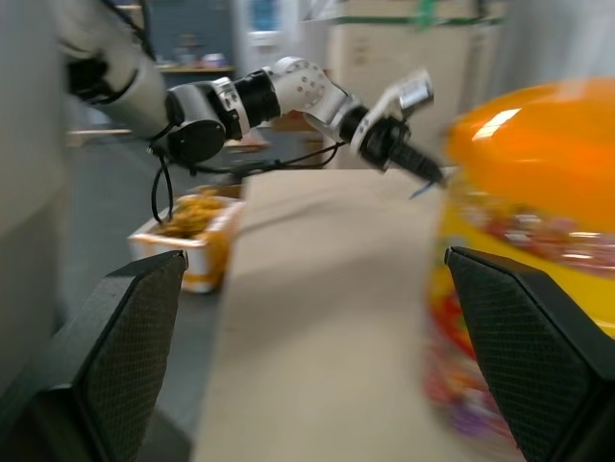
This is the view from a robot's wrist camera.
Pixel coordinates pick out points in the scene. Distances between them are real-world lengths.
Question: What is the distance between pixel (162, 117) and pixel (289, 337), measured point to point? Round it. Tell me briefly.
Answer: Somewhere around 10 inches.

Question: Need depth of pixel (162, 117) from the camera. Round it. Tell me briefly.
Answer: Roughly 15 inches.

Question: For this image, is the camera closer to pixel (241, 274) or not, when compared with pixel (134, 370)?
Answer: No.

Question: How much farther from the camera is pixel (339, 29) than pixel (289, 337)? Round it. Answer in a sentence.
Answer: Pixel (339, 29) is 26 inches farther back.

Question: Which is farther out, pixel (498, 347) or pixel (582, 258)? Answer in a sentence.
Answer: Pixel (582, 258) is more distant.

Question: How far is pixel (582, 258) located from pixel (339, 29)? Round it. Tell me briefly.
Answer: Approximately 40 inches.

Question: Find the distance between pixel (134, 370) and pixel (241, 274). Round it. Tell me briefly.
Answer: Looks like 14 inches.

